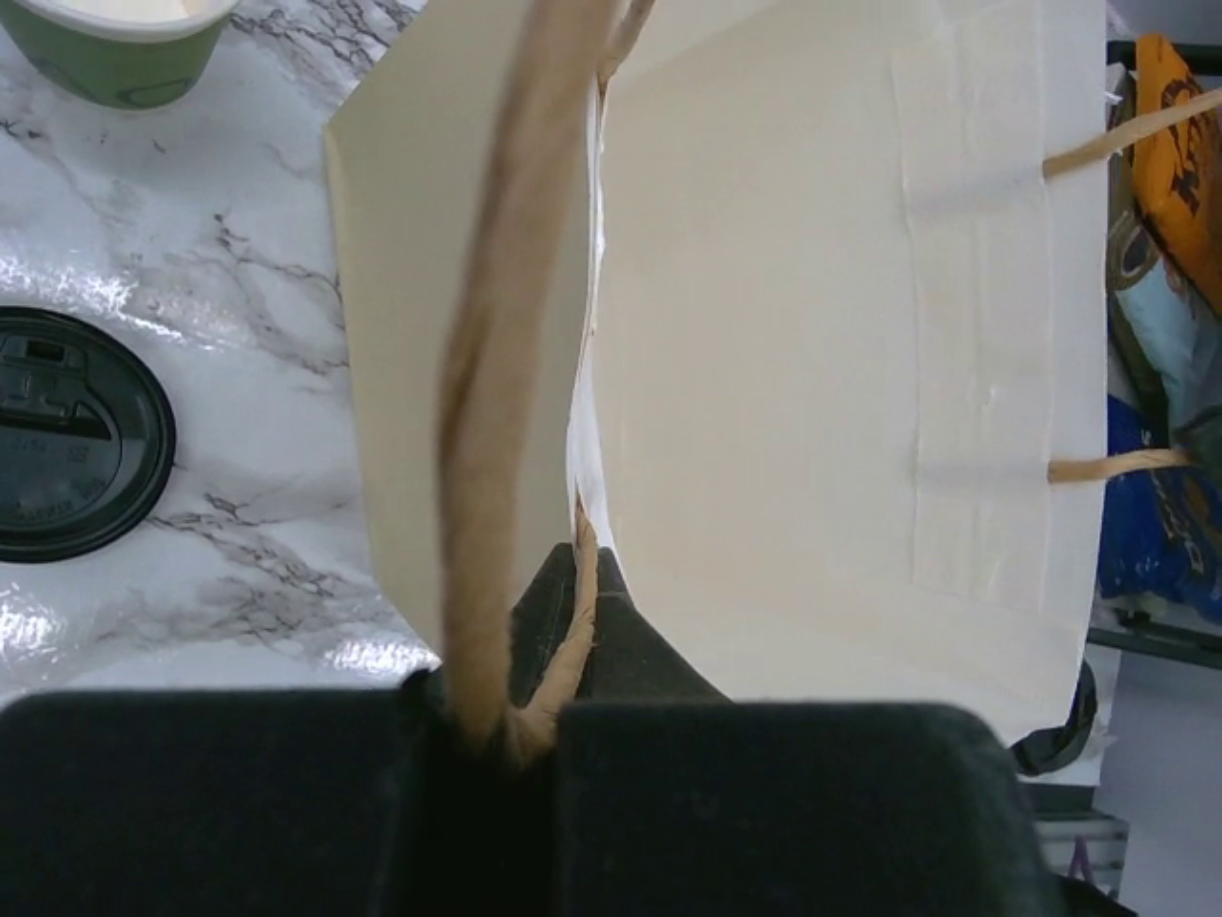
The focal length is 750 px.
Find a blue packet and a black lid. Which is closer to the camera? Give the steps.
Blue packet: at (1159, 543), depth ≈ 58.0 cm
Black lid: at (86, 419), depth ≈ 28.6 cm
Depths: 28.6 < 58.0
Closer: black lid
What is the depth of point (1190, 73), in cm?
61.1
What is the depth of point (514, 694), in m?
0.08
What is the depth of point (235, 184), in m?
0.32
